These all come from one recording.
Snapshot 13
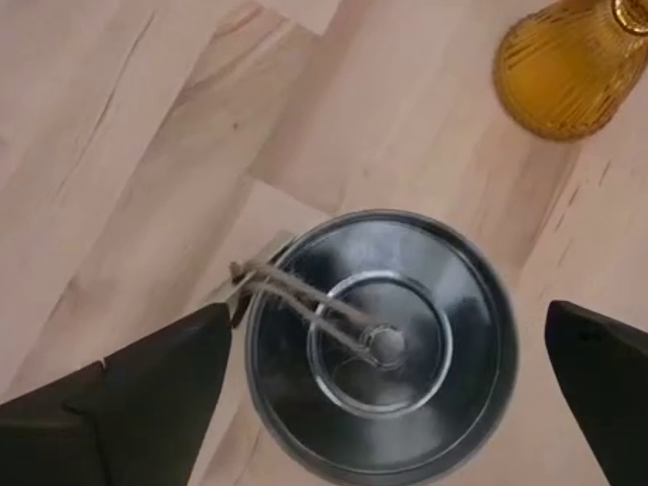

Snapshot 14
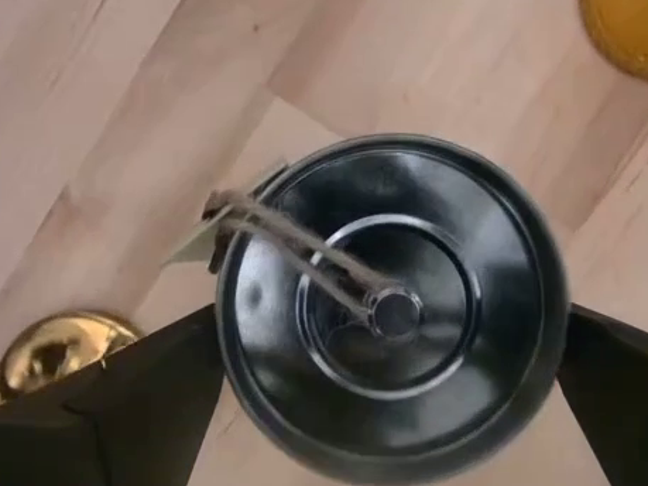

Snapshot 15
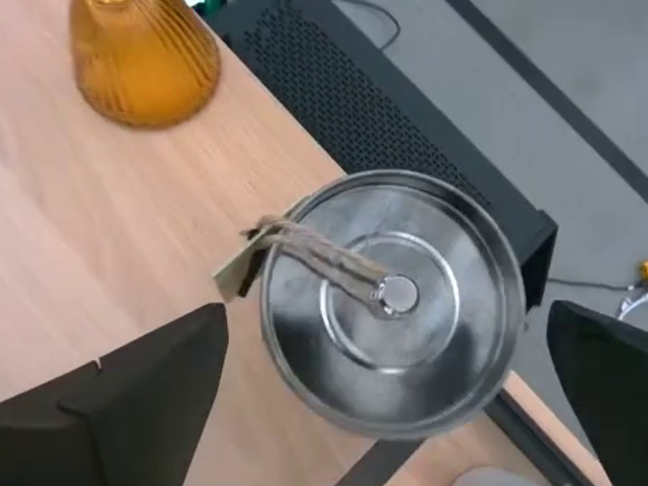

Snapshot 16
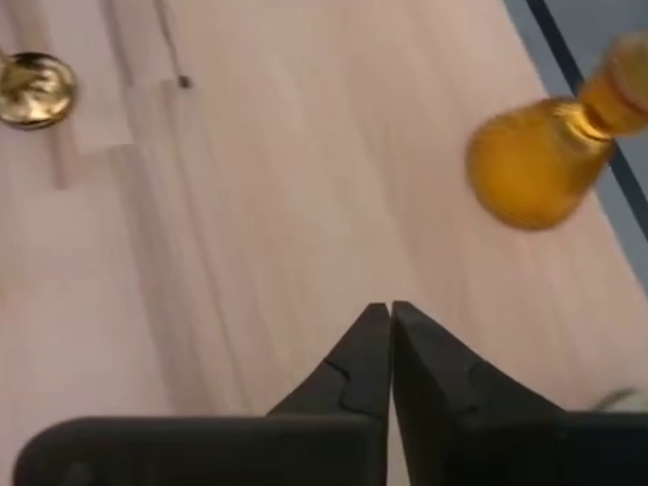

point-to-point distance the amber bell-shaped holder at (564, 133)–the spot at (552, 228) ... 6.2 centimetres
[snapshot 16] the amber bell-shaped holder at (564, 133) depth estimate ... 20.0 centimetres
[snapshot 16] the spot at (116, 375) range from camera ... 33.4 centimetres
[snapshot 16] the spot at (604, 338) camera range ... 23.1 centimetres
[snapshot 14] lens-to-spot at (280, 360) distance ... 9.4 centimetres
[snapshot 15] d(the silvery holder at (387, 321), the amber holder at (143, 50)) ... 15.5 centimetres
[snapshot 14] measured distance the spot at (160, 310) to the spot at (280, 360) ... 11.0 centimetres
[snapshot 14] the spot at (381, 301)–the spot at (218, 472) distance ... 14.2 centimetres
